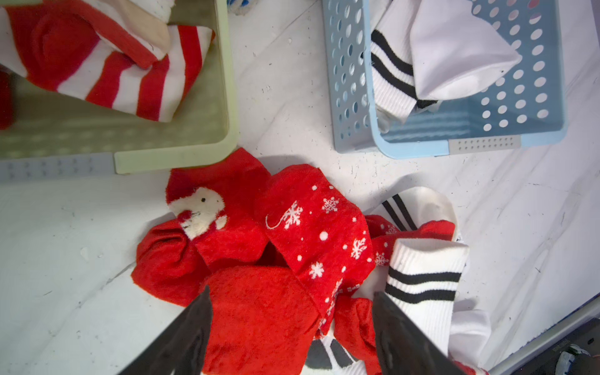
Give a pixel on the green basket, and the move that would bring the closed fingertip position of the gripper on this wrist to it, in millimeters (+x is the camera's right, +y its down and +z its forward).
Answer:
(227, 97), offset (-40, -98, 28)

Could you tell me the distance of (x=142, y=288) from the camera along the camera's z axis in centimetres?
16.3

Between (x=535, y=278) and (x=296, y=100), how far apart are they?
413mm

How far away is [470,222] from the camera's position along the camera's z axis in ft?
0.904

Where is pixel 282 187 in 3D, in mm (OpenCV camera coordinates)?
(-11, 3, 179)

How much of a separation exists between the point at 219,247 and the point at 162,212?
0.211 feet

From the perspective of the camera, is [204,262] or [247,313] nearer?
[247,313]

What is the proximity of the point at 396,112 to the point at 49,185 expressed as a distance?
0.304 meters

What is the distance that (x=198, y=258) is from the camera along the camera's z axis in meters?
0.181

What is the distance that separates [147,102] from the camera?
16.5 centimetres

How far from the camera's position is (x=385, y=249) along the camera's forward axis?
0.665ft

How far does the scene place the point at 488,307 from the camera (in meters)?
0.280

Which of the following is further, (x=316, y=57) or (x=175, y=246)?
(x=316, y=57)

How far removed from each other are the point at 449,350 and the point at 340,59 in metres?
0.309

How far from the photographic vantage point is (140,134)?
7.18 inches

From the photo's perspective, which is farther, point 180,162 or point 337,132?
point 337,132

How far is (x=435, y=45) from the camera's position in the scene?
7.80 inches

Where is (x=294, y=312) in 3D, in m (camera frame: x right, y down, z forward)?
(-0.001, 0.094, 0.165)
